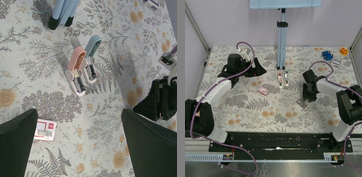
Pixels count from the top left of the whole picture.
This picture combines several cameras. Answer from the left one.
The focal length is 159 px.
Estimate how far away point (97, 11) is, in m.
0.42
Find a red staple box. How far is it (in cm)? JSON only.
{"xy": [45, 130], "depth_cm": 29.2}
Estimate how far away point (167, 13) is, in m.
0.64
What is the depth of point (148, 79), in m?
0.52
